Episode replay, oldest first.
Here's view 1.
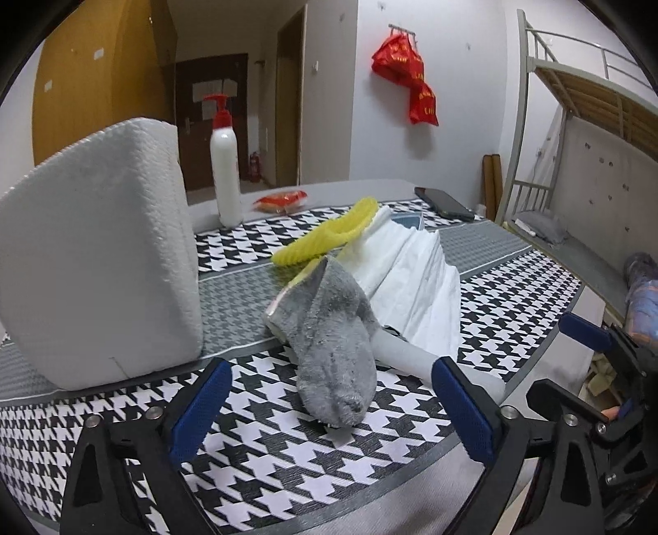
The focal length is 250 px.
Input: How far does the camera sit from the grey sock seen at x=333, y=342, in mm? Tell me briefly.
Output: 137mm.
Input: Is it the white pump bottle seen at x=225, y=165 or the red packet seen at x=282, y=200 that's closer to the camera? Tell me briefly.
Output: Should be the white pump bottle.
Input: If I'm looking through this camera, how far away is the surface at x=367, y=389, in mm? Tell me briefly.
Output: About 132mm.
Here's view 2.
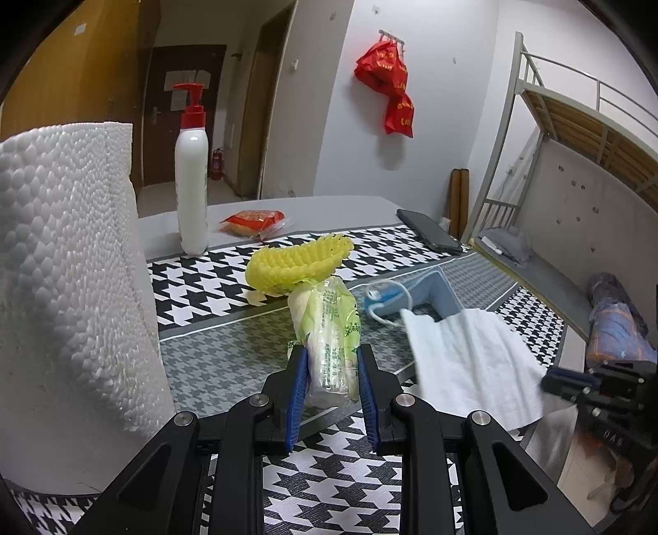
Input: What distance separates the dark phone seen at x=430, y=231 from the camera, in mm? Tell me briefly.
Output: Somewhere near 439mm.
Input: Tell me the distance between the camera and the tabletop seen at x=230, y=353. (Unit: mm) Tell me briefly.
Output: Looks like 177mm.
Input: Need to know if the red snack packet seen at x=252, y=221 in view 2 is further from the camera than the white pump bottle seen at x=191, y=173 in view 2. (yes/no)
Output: Yes.
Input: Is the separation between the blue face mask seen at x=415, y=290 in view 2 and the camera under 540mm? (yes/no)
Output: Yes.
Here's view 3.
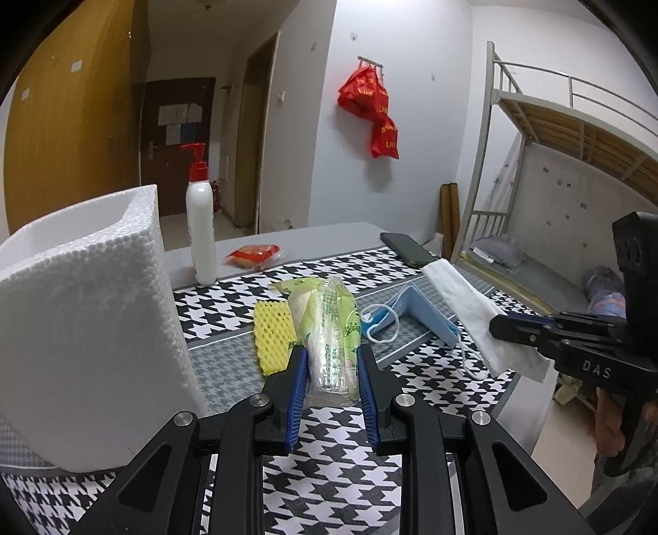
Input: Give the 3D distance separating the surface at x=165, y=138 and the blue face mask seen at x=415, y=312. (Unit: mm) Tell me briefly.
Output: I'd say 3811mm.
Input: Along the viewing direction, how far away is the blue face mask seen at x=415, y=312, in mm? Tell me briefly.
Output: Its depth is about 314mm.
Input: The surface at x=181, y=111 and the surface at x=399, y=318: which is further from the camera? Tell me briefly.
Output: It would be the surface at x=181, y=111.
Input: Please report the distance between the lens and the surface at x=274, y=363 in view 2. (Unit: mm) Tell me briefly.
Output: 179mm.
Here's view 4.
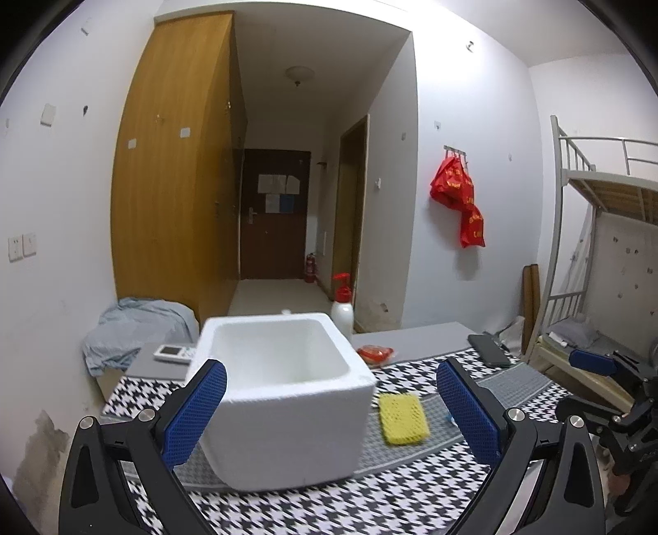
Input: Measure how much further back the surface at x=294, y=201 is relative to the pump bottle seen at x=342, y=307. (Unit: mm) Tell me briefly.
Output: Estimated 3278mm.
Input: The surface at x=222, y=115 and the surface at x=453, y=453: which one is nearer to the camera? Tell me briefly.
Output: The surface at x=453, y=453 is nearer the lens.
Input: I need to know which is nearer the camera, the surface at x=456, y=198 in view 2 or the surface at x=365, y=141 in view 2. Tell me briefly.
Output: The surface at x=365, y=141 in view 2 is closer.
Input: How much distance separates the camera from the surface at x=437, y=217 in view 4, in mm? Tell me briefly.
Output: Looks like 1462mm.
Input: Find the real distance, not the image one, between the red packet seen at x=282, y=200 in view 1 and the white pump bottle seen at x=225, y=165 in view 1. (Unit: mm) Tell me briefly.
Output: About 114mm apart.
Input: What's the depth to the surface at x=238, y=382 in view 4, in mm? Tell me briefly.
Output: About 334mm from the camera.
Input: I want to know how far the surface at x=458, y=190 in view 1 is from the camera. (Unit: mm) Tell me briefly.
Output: Estimated at 1791mm.
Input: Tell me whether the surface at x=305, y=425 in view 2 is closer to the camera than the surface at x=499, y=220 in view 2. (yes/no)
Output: Yes.
